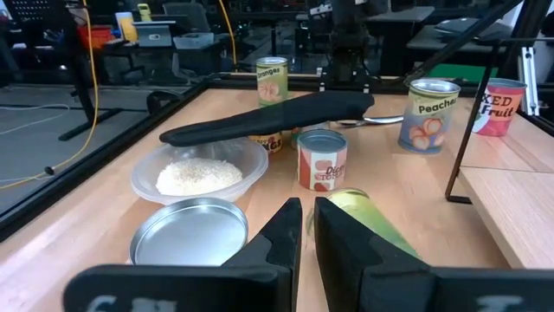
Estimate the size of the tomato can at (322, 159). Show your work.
Actual size: about 7.8 cm
Edges: (321, 191), (323, 129)
Size in the image = sqrt((323 - 321)^2 + (191 - 129)^2) = 62 px
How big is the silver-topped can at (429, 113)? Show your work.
Actual size: about 11.2 cm
Edges: (421, 152), (437, 79)
Size in the image = sqrt((437 - 421)^2 + (152 - 79)^2) = 75 px
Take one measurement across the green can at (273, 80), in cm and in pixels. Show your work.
Actual size: about 5.5 cm
Edges: (257, 82), (288, 80)
Size in the image = sqrt((288 - 257)^2 + (82 - 80)^2) = 31 px
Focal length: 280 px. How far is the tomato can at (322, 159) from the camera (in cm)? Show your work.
Distance from the camera = focal length * actual size / size in the image = 280 * 7.8 / 62 = 35.2 cm
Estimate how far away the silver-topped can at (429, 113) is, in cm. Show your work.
Distance from the camera = focal length * actual size / size in the image = 280 * 11.2 / 75 = 41.8 cm
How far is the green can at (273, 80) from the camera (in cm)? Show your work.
Distance from the camera = focal length * actual size / size in the image = 280 * 5.5 / 31 = 49.7 cm
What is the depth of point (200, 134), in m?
0.361
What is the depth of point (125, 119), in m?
2.833
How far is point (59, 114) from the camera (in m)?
3.100
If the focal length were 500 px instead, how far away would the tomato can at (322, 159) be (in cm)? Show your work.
Distance from the camera = focal length * actual size / size in the image = 500 * 7.8 / 62 = 62.9 cm
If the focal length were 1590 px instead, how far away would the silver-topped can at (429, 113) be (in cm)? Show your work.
Distance from the camera = focal length * actual size / size in the image = 1590 * 11.2 / 75 = 237.4 cm
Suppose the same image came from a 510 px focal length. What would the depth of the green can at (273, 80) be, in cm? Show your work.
Distance from the camera = focal length * actual size / size in the image = 510 * 5.5 / 31 = 90.5 cm
